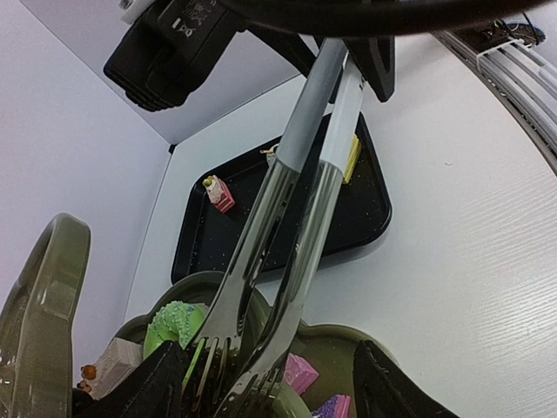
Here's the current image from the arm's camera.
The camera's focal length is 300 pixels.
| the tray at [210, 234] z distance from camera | 489 mm |
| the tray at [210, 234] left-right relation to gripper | left |
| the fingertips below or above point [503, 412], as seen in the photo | above |
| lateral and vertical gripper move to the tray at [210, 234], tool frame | left: 101 mm, down: 167 mm |
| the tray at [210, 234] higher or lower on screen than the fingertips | higher |
